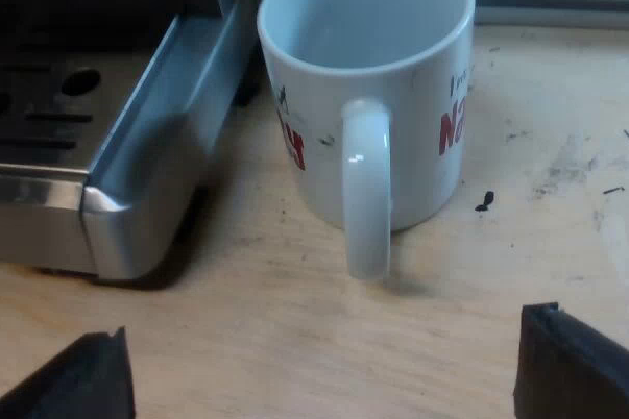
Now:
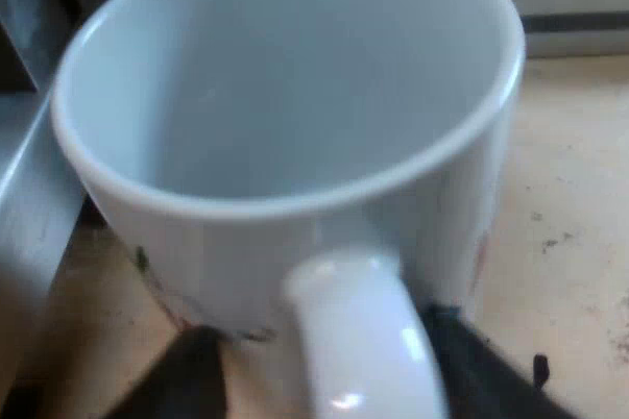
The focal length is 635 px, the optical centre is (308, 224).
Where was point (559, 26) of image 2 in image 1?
[548, 5]
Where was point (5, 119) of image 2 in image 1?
[205, 32]
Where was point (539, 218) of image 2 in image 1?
[509, 122]
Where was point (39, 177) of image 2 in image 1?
[221, 66]
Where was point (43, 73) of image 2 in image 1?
[226, 8]
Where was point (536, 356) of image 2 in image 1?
[488, 192]
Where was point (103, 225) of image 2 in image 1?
[242, 106]
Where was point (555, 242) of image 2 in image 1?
[515, 136]
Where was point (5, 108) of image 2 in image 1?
[205, 26]
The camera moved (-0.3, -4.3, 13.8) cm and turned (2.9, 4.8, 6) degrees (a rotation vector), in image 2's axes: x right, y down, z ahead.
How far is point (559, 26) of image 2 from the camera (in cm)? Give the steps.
Match in image 1: (548, 5)
Lens distortion: small
Corrected for the turn = (548, 5) rotated by (-2.9, -4.8, -6) degrees = (464, 25)
Shift in x = 464 − 559 = -95 px
Pixels from centre = 464 − 308 = 156 px
Depth = (focal length × move right − pixels from centre × move ahead) / shift = (635 × (-0.3) − 156 × 13.8) / (-95) = (-190.5 − 2152.8) / (-95) = -2343.3 / (-95) = 24.7 cm
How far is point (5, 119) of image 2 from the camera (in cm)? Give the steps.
Match in image 1: (205, 32)
Lens distortion: small
Corrected for the turn = (205, 32) rotated by (-2.9, -4.8, -6) degrees = (133, 78)
Shift in x = 133 − 5 = 128 px
Pixels from centre = 133 − 308 = -175 px
Depth = (focal length × move right − pixels from centre × move ahead) / shift = (635 × (-0.3) − (-175) × 13.8) / 128 = (-190.5 − (-2415)) / 128 = 2224.5 / 128 = 17.4 cm
